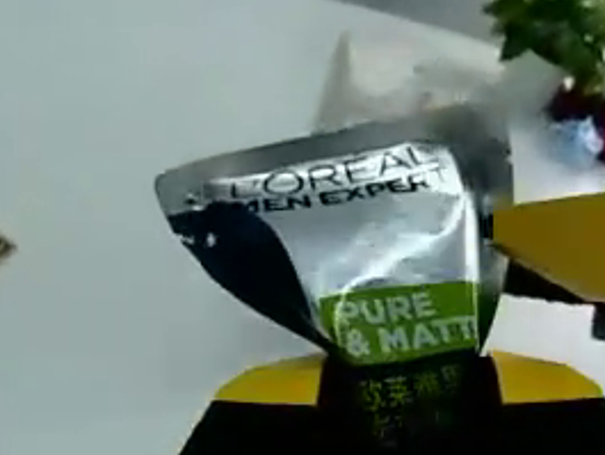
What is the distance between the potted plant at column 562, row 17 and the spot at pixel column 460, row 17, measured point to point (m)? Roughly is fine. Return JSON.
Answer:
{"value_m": 1.99}
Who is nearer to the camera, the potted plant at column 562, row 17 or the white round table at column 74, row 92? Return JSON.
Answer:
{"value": "white round table"}
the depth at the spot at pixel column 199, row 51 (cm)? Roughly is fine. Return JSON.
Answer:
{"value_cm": 64}
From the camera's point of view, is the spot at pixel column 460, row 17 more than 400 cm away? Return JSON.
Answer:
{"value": false}
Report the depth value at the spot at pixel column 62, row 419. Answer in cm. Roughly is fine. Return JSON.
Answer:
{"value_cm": 22}
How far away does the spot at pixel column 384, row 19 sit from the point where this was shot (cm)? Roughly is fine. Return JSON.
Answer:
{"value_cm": 129}
